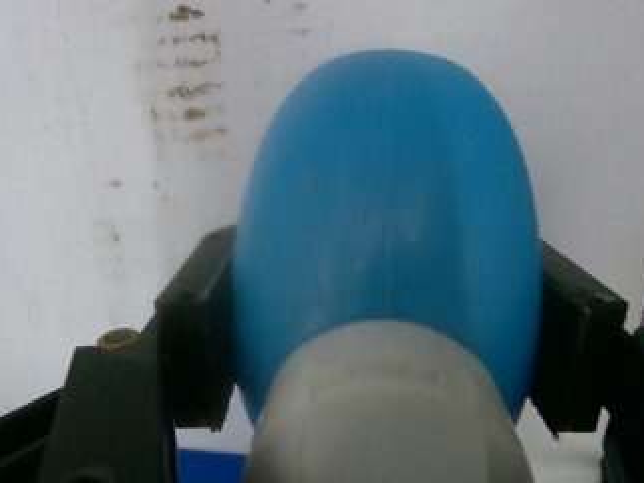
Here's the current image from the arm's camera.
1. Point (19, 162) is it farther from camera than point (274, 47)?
yes
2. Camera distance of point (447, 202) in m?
I'd estimate 0.073 metres.
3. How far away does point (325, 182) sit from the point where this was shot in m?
Roughly 0.075 metres from the viewpoint.
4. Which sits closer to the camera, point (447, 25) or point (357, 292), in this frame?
Point (357, 292), by the look of it.
